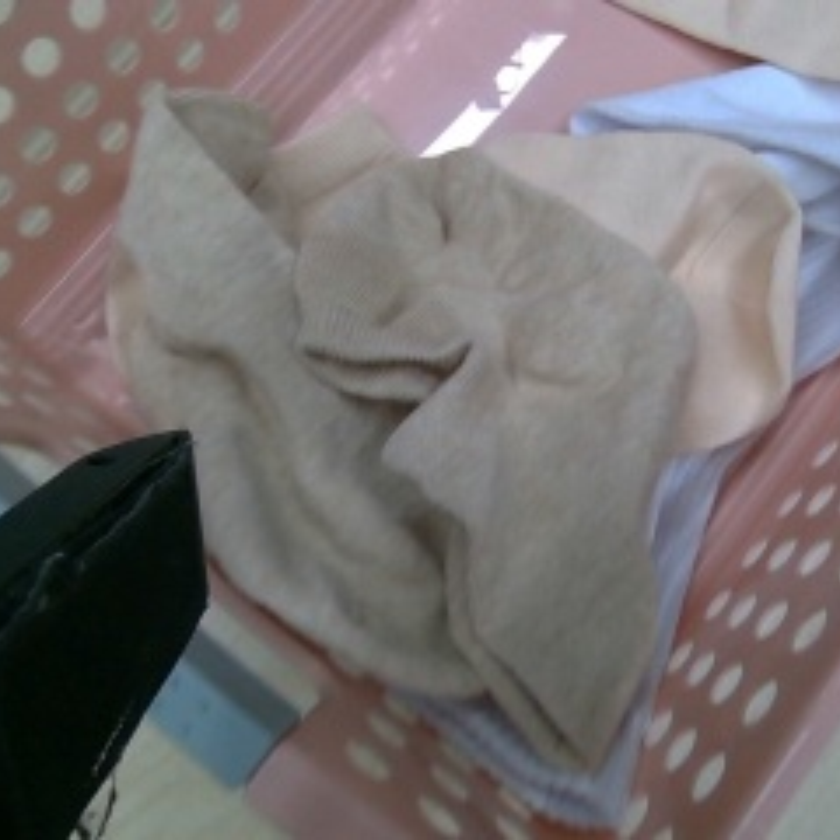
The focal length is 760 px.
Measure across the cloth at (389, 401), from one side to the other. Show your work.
Physical span ≈ 11.6 cm
Opposite edges: (287, 617), (500, 172)
Span in the image = √((500 − 287)² + (617 − 172)²) = 493 px
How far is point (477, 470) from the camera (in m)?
0.15
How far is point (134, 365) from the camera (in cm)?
17.3
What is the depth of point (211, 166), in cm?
16.2
